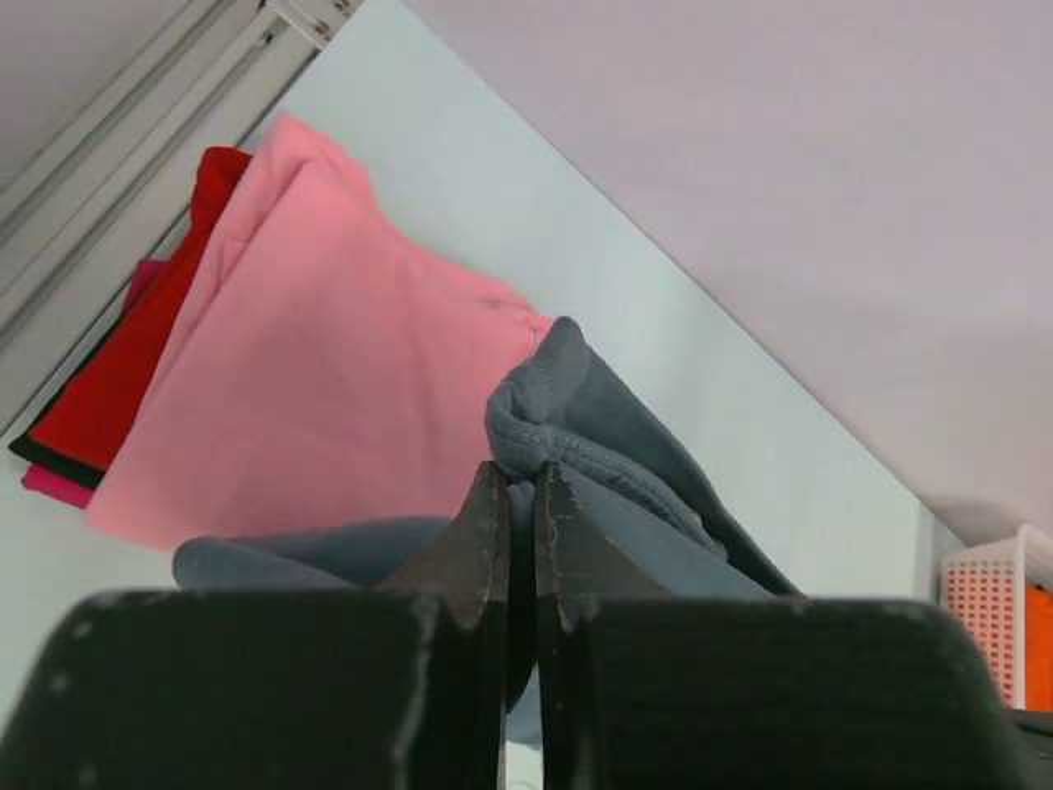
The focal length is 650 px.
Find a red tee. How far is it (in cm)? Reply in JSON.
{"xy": [115, 371], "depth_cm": 29.3}
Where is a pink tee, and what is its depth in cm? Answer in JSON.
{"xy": [313, 379], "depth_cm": 32.4}
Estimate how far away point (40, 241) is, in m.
0.341
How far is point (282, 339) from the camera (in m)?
0.316
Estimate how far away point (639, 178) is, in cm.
53.5
